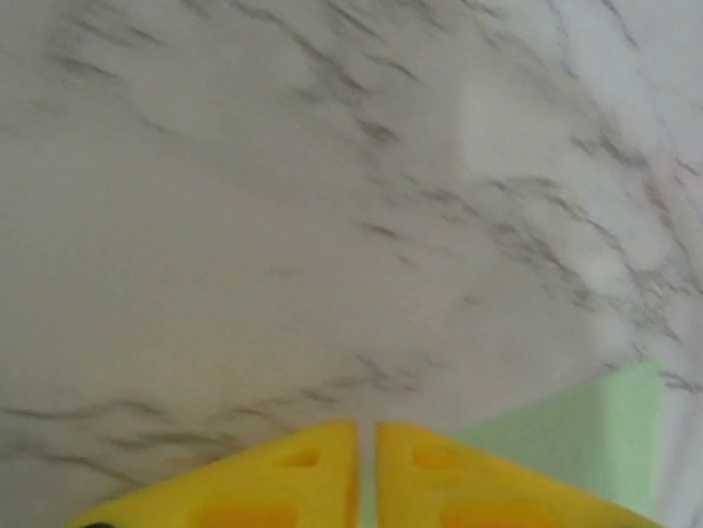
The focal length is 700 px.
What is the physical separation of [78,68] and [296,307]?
0.038 metres

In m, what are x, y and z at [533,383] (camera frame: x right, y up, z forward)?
(0.031, -0.020, 0.119)

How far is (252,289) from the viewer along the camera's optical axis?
0.084 metres

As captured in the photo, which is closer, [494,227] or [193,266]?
[193,266]

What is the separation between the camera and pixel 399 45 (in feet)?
0.305

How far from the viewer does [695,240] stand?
147 mm

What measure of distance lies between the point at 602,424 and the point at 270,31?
0.098 metres

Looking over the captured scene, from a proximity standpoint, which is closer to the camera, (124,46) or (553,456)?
(124,46)

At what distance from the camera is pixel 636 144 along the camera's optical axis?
0.425 ft

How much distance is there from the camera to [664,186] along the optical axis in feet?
0.450

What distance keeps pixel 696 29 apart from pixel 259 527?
0.128m

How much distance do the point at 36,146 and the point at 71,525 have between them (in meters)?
0.036

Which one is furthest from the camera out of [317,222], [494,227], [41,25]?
[494,227]

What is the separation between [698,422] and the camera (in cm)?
15.7

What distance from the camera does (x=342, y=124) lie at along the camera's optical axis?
89 millimetres

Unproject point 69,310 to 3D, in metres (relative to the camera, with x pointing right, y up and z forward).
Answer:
(-0.029, -0.005, 0.072)

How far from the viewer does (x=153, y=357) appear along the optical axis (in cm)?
7.8

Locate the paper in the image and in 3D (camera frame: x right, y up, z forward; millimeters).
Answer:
[592, 431], at (46, -32, 132)
